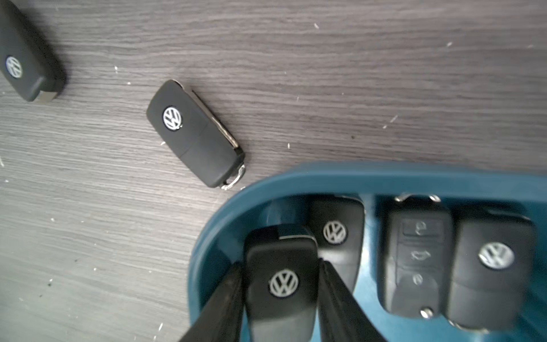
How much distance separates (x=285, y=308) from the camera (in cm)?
7.8

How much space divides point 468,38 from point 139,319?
31.1 cm

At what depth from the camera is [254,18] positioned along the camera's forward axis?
108 mm

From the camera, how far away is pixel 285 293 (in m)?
0.077

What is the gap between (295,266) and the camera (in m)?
0.076

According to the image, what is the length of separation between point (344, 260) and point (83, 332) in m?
0.292

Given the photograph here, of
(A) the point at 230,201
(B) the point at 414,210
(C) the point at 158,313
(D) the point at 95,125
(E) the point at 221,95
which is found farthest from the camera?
(C) the point at 158,313

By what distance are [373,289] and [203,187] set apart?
12.9cm

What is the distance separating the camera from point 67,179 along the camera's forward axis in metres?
0.162

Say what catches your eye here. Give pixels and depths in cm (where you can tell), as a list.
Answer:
- box (342, 178)
- black car key (282, 299): 7.7 cm

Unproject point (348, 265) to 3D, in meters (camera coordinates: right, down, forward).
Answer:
(0.035, 0.047, 0.095)

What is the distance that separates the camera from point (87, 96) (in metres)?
0.140

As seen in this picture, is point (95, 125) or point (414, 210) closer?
point (414, 210)

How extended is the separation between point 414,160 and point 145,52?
0.177m

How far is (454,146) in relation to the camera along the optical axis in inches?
4.02

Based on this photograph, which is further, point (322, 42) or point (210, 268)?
point (322, 42)

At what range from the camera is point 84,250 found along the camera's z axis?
0.177m

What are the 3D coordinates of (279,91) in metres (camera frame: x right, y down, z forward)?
(0.001, -0.041, 0.113)
